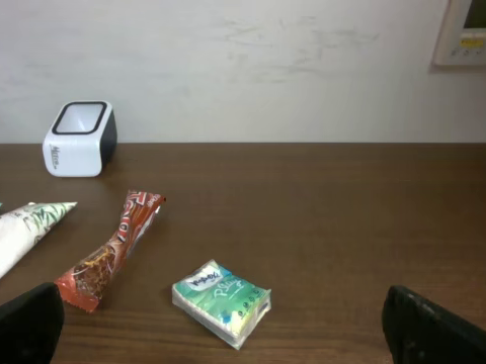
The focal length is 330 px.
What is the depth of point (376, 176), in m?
0.52
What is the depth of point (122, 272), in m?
0.35
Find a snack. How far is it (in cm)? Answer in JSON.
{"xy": [83, 283], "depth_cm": 30.5}
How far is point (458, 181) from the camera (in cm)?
50.5
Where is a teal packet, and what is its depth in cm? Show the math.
Position in the image: (220, 298)
Opposite edges: (193, 275), (256, 322)
Apparent size = √((256 - 193)² + (322 - 275)²) = 79 px
Real size ≈ 6.9 cm
Distance = focal length × real size / apparent size = 330 × 6.9 / 79 = 28.8 cm
